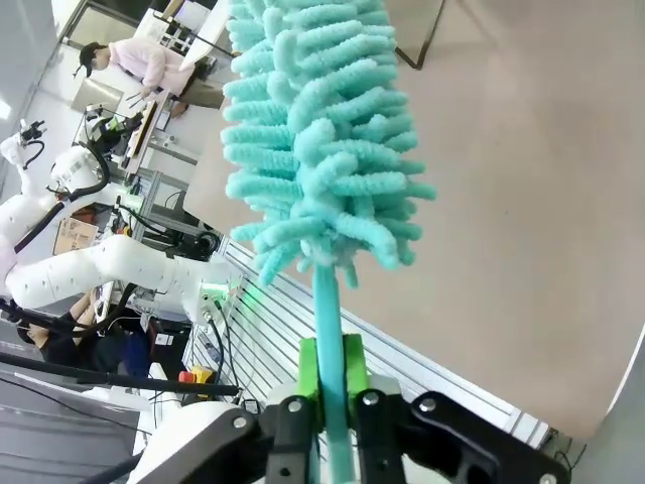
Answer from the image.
1. Is it the teal fluffy duster at column 313, row 132 or the point at column 455, row 283 that's farther from the camera? Return JSON.
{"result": "point at column 455, row 283"}
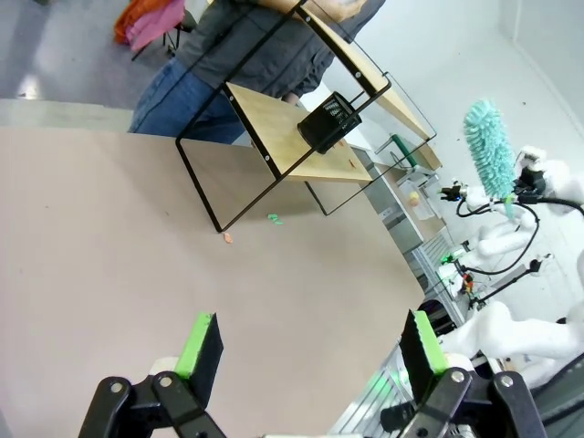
2. Is it the point at column 532, row 287 or the shelf at column 293, row 137 that's farther from the camera? Return JSON.
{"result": "point at column 532, row 287"}
